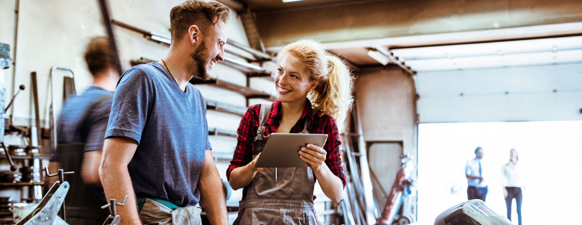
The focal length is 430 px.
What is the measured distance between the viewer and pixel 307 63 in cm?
193

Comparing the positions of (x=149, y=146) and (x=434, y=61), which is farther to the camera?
(x=434, y=61)

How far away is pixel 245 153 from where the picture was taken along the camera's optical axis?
6.18ft

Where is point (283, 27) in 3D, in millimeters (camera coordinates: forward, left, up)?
(6215, 114, 1229)

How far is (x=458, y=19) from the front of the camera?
524 centimetres

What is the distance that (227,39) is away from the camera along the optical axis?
5473mm

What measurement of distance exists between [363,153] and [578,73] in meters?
4.32

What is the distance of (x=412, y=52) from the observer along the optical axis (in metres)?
7.66

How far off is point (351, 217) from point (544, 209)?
3.61 m

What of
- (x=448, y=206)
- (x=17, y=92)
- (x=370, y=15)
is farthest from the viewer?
(x=448, y=206)

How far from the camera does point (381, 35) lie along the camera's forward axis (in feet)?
18.5

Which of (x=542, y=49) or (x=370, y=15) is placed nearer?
(x=370, y=15)

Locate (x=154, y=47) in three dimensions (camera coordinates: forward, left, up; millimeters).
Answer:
(4523, 1436, 677)

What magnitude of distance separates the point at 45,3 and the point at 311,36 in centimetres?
339

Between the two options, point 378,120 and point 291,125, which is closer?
point 291,125

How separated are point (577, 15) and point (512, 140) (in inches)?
165

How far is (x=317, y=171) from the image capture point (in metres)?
1.74

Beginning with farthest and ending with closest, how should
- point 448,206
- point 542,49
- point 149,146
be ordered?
point 448,206, point 542,49, point 149,146

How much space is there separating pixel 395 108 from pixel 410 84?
62cm

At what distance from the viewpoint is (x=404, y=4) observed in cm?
548

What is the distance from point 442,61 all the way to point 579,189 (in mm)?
3377

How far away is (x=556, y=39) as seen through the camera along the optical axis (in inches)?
253

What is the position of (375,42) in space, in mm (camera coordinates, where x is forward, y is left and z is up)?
(5824, -1145, 944)
